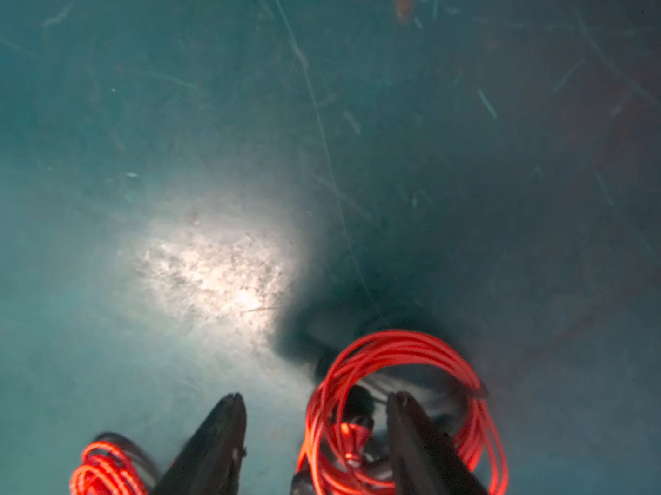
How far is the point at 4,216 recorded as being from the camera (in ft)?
0.380

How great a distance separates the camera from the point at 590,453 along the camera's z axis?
0.384 ft

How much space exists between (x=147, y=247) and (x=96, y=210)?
2.4 centimetres

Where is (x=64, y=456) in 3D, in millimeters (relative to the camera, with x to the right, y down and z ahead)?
(-127, 93, 141)

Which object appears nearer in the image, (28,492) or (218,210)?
(218,210)

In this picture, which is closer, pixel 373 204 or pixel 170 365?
pixel 373 204

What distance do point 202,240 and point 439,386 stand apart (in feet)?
0.320

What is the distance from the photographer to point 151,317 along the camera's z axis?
0.120 meters

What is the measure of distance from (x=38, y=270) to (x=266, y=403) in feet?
0.349

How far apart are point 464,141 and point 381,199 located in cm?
2.9

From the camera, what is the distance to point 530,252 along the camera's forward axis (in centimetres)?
10.3

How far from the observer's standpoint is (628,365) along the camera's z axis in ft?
0.357

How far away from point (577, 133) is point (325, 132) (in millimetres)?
72

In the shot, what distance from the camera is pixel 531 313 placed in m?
0.107

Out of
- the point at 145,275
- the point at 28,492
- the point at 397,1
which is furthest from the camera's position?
the point at 28,492

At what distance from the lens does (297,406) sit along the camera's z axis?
12.3 centimetres

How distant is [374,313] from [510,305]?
4.4cm

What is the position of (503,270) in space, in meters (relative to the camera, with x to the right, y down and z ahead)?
(0.055, 0.007, 0.105)

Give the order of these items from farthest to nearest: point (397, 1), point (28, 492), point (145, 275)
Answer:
1. point (28, 492)
2. point (145, 275)
3. point (397, 1)

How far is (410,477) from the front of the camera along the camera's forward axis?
84mm

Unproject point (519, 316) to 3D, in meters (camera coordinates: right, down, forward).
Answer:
(0.061, 0.021, 0.108)

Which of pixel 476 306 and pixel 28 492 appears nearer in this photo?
pixel 476 306

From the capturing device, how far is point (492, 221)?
102mm
